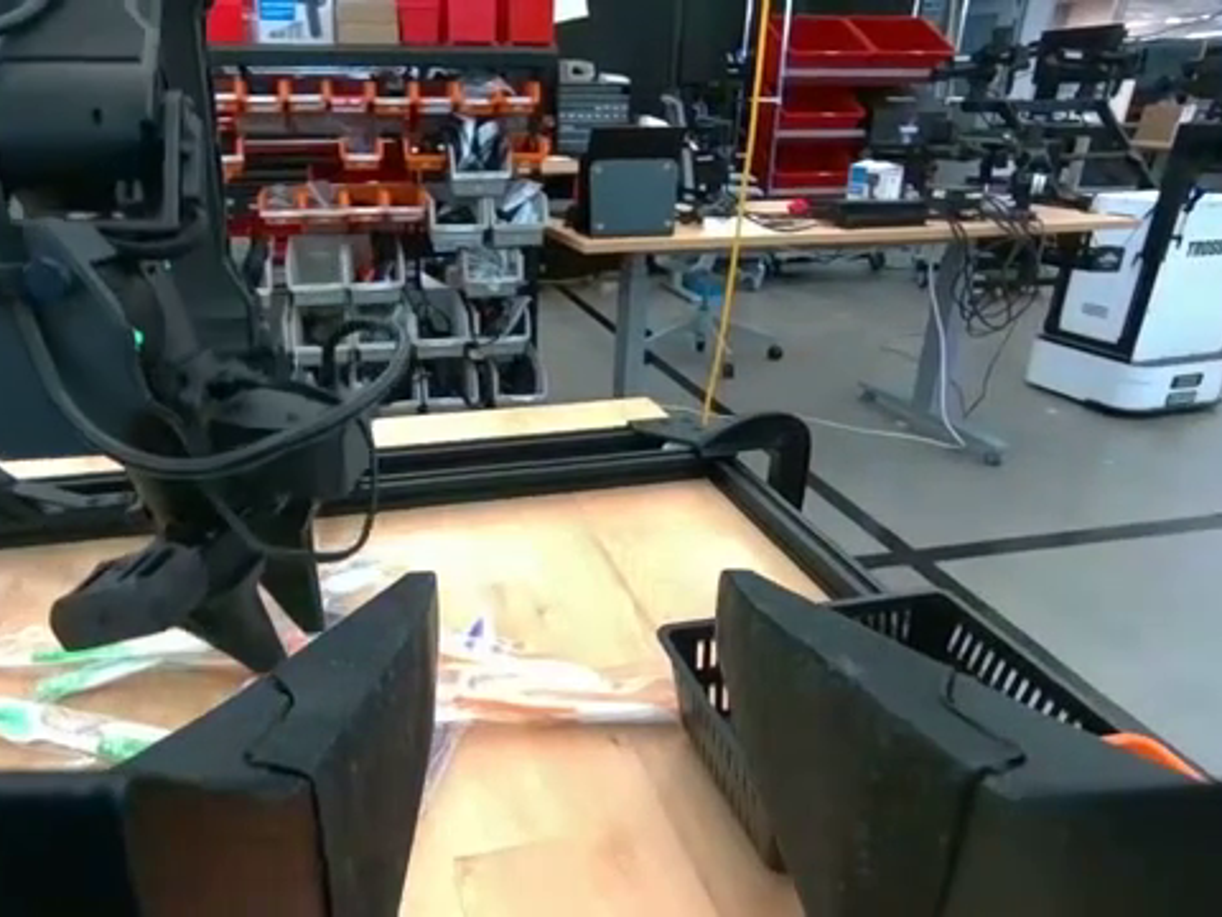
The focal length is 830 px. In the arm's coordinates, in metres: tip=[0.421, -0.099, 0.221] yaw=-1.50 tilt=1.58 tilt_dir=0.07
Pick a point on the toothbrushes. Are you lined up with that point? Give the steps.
Toothbrushes: pixel (62, 689)
Where the gripper would land if it went straight down: below the picture
Gap right in the picture ≈ -0.236 m
Gap up in the picture ≈ 0.259 m
Picture right, in the arm's axes = (cos(yaw), sin(yaw)) = (cos(-1.50), sin(-1.50)) = (0.071, -0.997)
Picture up, in the arm's axes = (-sin(yaw), cos(yaw)) = (0.997, 0.071)
Move = gap right × picture right + gap up × picture up = -0.236 × (0.071, -0.997) + 0.259 × (0.997, 0.071) = (0.241, 0.254) m
Target = tip + move = (0.421, -0.099) + (0.241, 0.254) = (0.662, 0.155) m
Length of the move = √(0.241² + 0.254²) = 0.350 m
Lined up (within 0.02 m)? 0.350 ≥ 0.02, so no
